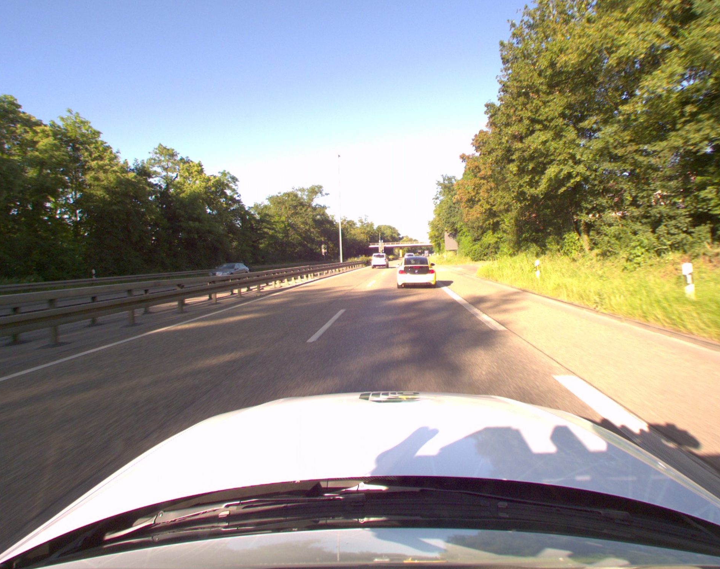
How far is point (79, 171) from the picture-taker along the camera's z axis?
99.3 feet

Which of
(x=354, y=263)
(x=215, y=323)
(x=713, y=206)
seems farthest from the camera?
(x=354, y=263)

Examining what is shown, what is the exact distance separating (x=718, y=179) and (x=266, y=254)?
59.8m

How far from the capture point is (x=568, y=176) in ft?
48.0

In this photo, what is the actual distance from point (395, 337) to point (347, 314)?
123 inches

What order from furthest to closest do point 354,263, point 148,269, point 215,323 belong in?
point 354,263
point 148,269
point 215,323

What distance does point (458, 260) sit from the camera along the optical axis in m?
46.2

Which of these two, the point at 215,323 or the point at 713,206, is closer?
the point at 215,323

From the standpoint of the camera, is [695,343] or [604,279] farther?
[604,279]

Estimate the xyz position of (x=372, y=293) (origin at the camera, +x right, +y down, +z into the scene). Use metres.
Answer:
(0.58, 0.34, 15.28)

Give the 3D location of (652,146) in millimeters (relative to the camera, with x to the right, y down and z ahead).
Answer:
(9267, -4289, 10680)

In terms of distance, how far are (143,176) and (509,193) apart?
1339 inches

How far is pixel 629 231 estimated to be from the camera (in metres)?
13.3

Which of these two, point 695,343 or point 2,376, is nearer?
point 2,376

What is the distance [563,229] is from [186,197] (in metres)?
38.8

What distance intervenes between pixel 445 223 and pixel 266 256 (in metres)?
30.1

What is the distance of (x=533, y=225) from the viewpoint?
2371 cm

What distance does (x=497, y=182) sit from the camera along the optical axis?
2044 cm

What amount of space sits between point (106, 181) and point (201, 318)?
25.2m

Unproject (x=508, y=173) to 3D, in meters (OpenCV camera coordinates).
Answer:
(7.02, -5.16, 16.47)

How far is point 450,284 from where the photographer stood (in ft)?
62.1

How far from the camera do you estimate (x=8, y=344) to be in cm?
886

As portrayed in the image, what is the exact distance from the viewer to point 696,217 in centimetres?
1238
